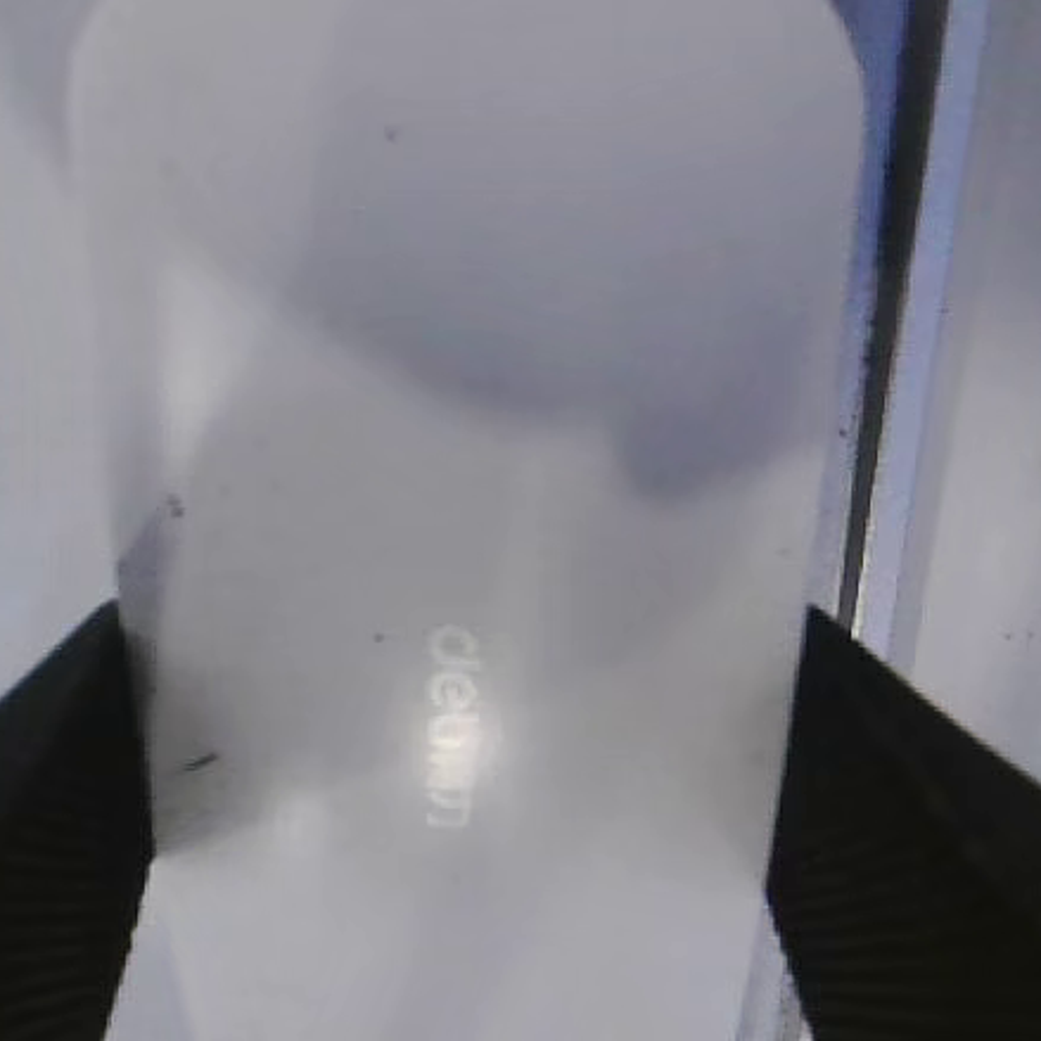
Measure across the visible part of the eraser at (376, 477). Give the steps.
Real size ≈ 6.0 cm
Edge pixels: (112, 477), (821, 477)
Size in the image = 821 − 112 = 709 px
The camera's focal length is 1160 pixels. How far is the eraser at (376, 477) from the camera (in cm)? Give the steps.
Distance from the camera = focal length × real size / size in the image = 1160 × 6.0 / 709 = 9.8 cm
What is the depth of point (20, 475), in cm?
14.4
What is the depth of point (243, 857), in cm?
11.3
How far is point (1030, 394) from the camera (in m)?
0.16
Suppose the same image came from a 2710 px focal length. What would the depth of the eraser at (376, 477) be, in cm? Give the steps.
Distance from the camera = focal length × real size / size in the image = 2710 × 6.0 / 709 = 22.9 cm
